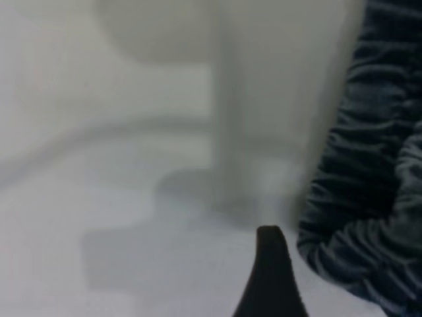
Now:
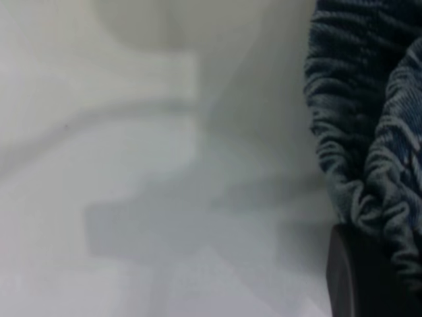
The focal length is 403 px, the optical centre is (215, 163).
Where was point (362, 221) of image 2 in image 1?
moved
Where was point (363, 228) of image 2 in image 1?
moved
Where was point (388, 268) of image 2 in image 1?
on the gripper
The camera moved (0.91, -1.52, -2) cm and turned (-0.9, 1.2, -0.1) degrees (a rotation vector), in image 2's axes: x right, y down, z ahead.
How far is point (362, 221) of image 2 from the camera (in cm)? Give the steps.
In image 1: it moved, so can't triangulate
Depth ≈ 11.6 cm
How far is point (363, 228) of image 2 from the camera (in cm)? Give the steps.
In image 1: it moved, so can't triangulate
Depth ≈ 11.6 cm
